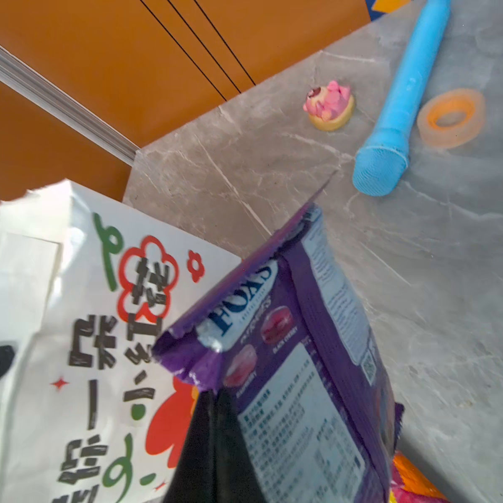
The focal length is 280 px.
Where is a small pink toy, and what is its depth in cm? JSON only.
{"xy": [330, 102], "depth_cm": 35.6}
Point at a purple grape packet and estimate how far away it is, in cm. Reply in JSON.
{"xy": [274, 338], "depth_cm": 9.9}
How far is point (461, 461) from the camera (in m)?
0.207
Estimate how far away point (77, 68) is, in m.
0.593
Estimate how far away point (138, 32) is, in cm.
50.0
